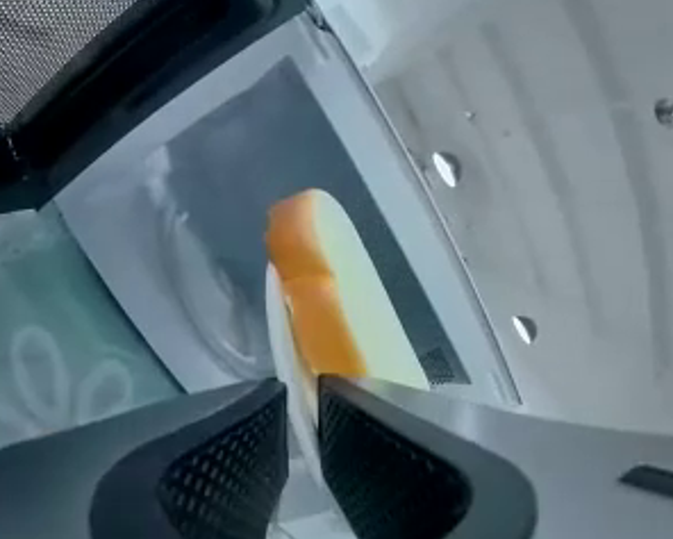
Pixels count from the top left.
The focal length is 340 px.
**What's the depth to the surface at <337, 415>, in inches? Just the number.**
3.8

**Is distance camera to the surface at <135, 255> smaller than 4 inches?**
no

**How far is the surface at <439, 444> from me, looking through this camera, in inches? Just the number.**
2.7

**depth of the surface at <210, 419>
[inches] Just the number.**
3.0

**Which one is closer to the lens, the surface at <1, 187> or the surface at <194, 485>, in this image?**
surface at <194, 485>

